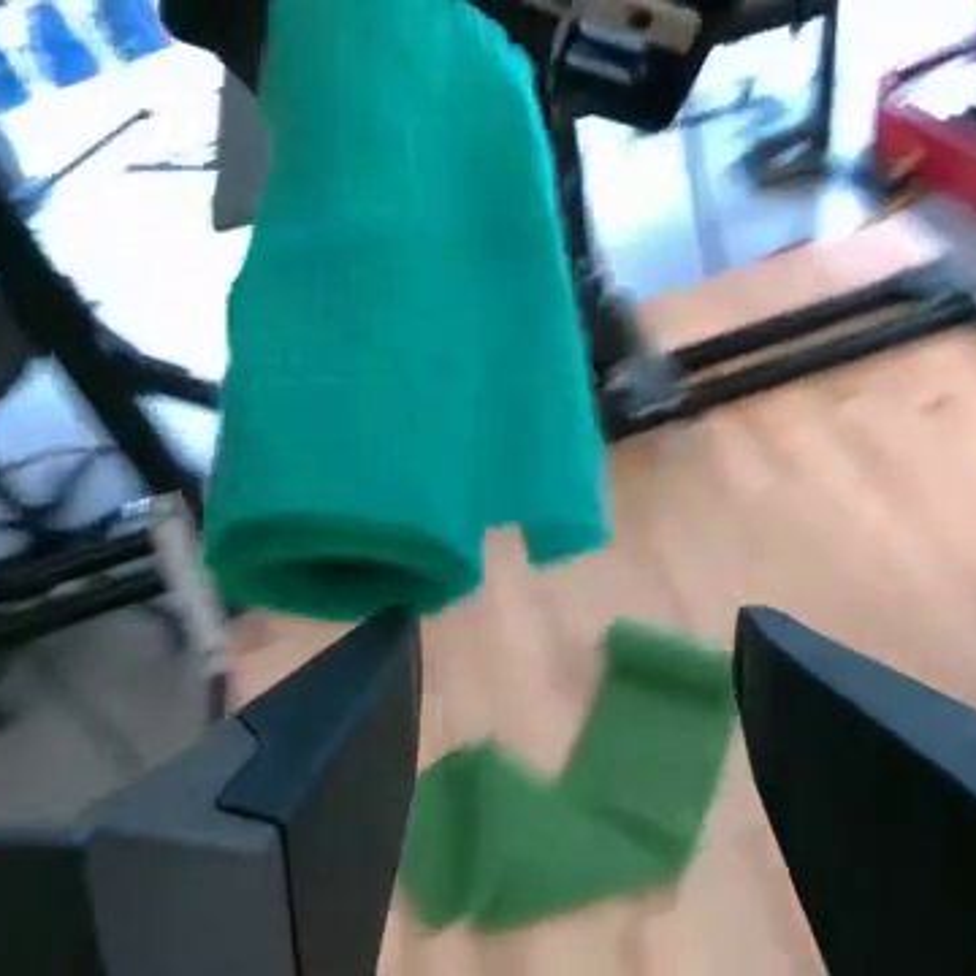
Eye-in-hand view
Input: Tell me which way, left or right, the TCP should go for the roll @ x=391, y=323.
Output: Left.
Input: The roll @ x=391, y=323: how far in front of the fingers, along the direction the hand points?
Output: About 1.6 centimeters.
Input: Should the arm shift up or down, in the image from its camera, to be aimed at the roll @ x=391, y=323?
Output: Up.
